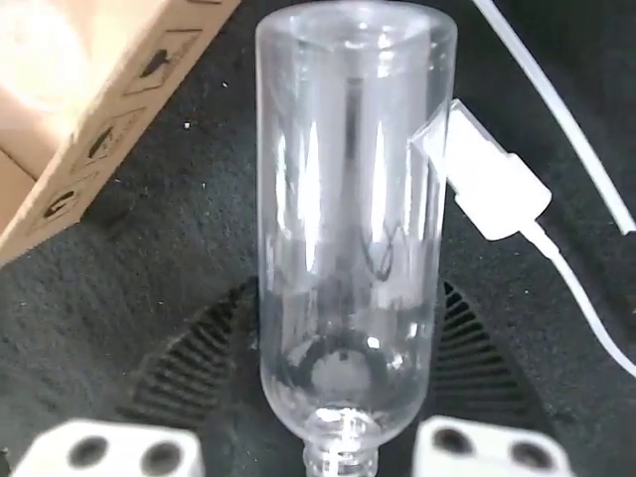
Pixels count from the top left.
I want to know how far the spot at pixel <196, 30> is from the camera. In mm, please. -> 133mm
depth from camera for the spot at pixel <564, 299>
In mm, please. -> 161mm
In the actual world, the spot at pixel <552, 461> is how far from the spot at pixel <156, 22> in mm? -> 119mm
